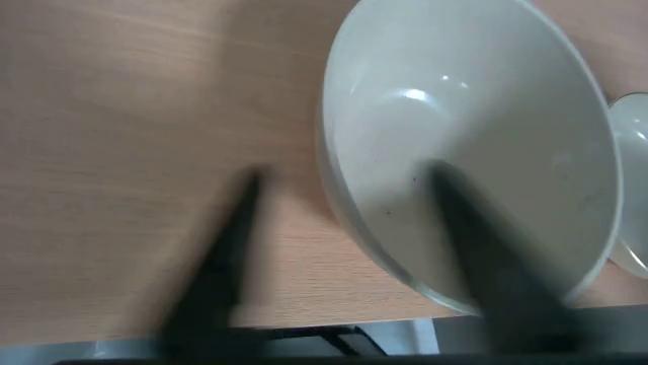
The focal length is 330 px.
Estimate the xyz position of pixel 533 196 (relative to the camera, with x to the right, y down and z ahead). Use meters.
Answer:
(0.113, 0.006, 0.176)

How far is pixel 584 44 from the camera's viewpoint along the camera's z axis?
0.773ft

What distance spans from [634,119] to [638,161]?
3.2 cm

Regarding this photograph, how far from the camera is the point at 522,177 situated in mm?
182

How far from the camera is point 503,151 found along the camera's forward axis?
18.7 centimetres

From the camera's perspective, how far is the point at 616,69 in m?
0.243

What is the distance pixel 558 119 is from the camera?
17.0cm

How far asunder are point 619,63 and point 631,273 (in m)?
0.157

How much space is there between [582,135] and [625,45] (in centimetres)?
16.4

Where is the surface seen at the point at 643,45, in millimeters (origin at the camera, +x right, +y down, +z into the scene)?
(262, -114, 266)

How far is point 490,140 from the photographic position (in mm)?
188

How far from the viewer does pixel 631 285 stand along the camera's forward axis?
205 mm

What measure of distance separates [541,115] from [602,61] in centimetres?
12.3

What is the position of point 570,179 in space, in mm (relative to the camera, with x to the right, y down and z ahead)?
(127, -2, 166)

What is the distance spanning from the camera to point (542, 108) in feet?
0.566

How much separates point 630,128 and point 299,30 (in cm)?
24.1

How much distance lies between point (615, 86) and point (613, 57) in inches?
1.06

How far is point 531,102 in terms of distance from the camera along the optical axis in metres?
0.174
